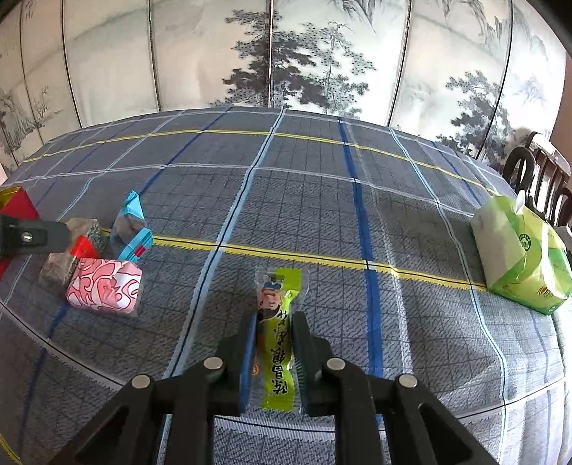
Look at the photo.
Now find how far point (125, 193) is from point (219, 195). Report lengths in centimetres. Roughly is fine. Format: JSON Answer: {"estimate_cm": 11}
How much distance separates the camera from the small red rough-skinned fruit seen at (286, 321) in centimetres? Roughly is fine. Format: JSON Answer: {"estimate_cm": null}
For this image, is point (214, 99) less than 200 centimeters away from the camera? Format: JSON Answer: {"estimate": true}
how about the plaid tablecloth seen at (316, 204), is it farther than 10 centimeters from the camera
Format: JSON Answer: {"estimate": true}
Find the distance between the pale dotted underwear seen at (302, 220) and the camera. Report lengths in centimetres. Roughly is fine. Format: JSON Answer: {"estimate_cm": null}
